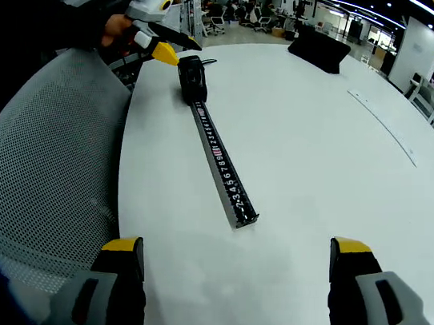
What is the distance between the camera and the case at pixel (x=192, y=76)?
27.7 centimetres
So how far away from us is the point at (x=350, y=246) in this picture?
7.0 centimetres
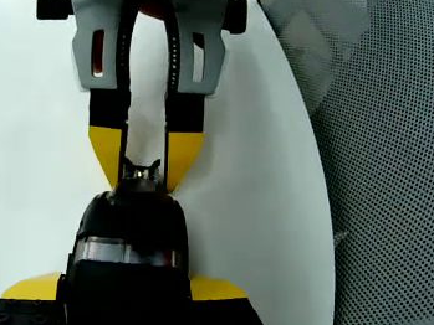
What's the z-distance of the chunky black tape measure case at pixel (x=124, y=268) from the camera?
7.9 centimetres
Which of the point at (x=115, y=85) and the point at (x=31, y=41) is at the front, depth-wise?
the point at (x=115, y=85)
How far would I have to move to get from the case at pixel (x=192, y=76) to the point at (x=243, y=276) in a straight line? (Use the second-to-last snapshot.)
31.2 centimetres
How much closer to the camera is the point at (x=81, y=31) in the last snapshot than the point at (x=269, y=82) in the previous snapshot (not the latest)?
24.1 centimetres
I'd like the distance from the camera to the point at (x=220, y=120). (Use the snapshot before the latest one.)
28.4 centimetres
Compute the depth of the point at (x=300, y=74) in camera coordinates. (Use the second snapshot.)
30.6 centimetres
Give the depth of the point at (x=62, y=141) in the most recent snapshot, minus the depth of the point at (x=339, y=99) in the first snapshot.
-15.3 centimetres
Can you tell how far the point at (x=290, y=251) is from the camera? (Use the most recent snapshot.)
18.9 centimetres
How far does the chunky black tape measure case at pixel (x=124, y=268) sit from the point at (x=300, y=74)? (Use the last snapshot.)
30.0 centimetres
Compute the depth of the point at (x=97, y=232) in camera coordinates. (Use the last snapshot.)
8.5 centimetres
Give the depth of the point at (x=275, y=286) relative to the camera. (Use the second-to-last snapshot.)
13.5 centimetres
